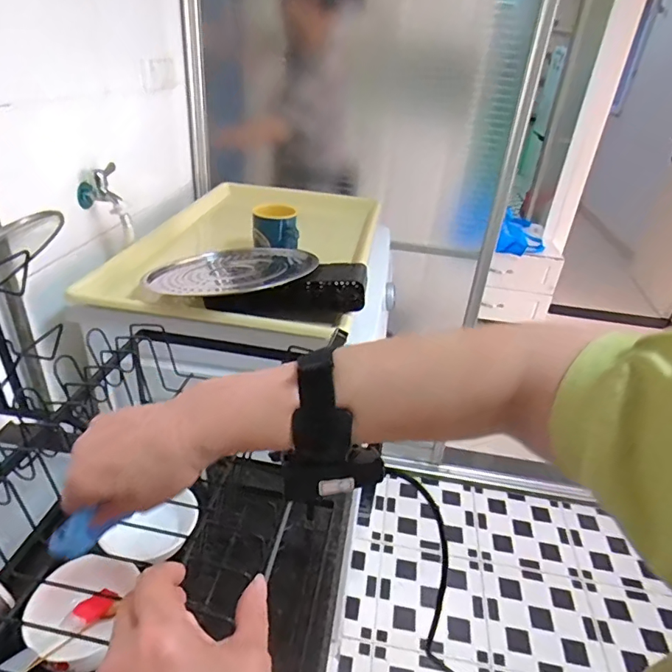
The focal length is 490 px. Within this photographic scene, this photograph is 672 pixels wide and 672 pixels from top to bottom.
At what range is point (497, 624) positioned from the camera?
1.397 metres

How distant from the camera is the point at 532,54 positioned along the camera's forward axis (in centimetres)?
125.5

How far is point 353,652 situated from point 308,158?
1.457 m

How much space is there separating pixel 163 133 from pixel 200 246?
0.296 meters

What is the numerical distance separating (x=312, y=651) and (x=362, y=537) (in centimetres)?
113.7

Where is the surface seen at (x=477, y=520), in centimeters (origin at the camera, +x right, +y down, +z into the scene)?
(48.9, 63.9, 169.9)

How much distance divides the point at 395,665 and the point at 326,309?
100.2 centimetres

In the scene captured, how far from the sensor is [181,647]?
228 mm

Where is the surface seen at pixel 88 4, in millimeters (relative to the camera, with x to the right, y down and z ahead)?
(-453, -605, 896)

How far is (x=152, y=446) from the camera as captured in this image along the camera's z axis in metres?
0.304

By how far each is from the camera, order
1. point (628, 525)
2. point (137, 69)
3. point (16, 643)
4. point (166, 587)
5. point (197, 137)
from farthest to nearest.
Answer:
point (197, 137), point (137, 69), point (16, 643), point (166, 587), point (628, 525)

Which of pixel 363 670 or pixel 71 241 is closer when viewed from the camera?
pixel 71 241

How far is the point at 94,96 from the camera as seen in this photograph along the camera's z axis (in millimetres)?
968

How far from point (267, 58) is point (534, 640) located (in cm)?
199.7

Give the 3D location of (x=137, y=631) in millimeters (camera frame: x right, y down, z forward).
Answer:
(-93, 139, 230)

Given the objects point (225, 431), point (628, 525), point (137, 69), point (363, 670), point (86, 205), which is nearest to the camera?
point (628, 525)

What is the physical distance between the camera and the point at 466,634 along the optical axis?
136.2 centimetres

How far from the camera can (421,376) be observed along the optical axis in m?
0.291

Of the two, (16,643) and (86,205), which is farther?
(86,205)

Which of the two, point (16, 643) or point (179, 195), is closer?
point (16, 643)

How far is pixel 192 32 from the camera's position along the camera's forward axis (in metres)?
1.249

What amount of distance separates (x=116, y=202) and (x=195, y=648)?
0.880 meters

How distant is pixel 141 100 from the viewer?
109.5cm
